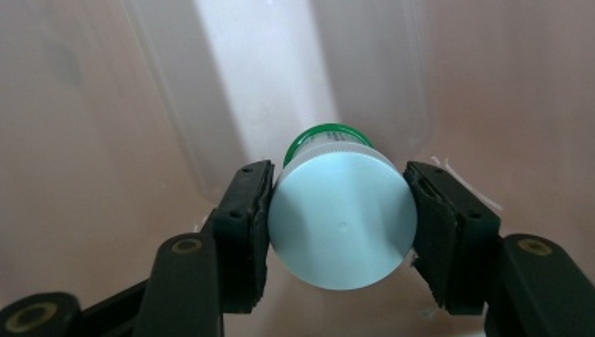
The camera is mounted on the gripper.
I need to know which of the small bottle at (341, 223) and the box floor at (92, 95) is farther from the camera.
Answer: box floor
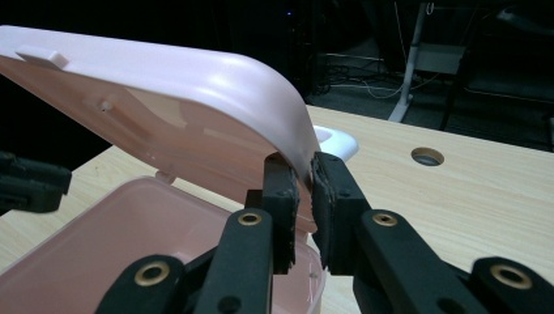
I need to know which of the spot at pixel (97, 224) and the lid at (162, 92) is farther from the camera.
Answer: spot at pixel (97, 224)
